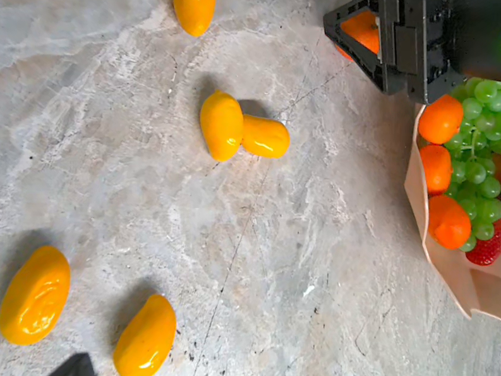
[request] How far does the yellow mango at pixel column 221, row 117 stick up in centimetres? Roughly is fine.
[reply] 2 centimeters
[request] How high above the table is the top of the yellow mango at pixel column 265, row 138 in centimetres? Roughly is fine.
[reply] 2 centimeters
